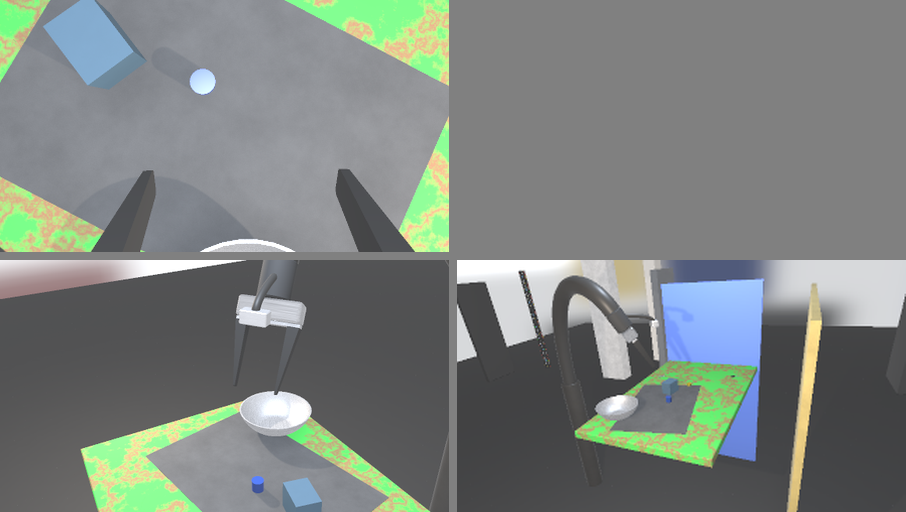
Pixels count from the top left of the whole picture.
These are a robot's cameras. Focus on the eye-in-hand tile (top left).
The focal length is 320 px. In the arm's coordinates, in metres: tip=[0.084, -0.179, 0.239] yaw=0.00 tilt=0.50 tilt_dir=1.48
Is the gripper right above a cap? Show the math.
Cap: at (202, 82)
Going straight down, the gripper lands at: (228, 140)
Gap right in the image ≈ -0.024 m
Gap up in the image ≈ 0.056 m
Image right, in the arm's axes = (cos(yaw), sin(yaw)) = (cos(0.00), sin(0.00)) = (1.000, 0.000)
Image up, in the arm's axes = (-sin(yaw), cos(yaw)) = (0.000, 1.000)
Move = gap right · image right + gap up · image up = -0.024 · (1.000, 0.000) + 0.056 · (0.000, 1.000) = (-0.024, 0.056) m
New position = tip + move = (0.084, -0.179) + (-0.024, 0.056) = (0.060, -0.123) m
Length of the move = √((-0.024)² + 0.056²) = 0.061 m
Lined up (within 0.02 m)? 0.061 ≥ 0.02, so no
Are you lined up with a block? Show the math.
Block: at (95, 43)
Going straight down, the gripper lands at: (228, 140)
Gap right in the image ≈ -0.111 m
Gap up in the image ≈ 0.085 m
Image right, in the arm's axes = (cos(yaw), sin(yaw)) = (cos(0.00), sin(0.00)) = (1.000, 0.000)
Image up, in the arm's axes = (-sin(yaw), cos(yaw)) = (0.000, 1.000)
Move = gap right · image right + gap up · image up = -0.111 · (1.000, 0.000) + 0.085 · (0.000, 1.000) = (-0.111, 0.085) m
New position = tip + move = (0.084, -0.179) + (-0.111, 0.085) = (-0.027, -0.094) m
Length of the move = √((-0.111)² + 0.085²) = 0.140 m
Lined up (within 0.02 m)? 0.140 ≥ 0.02, so no
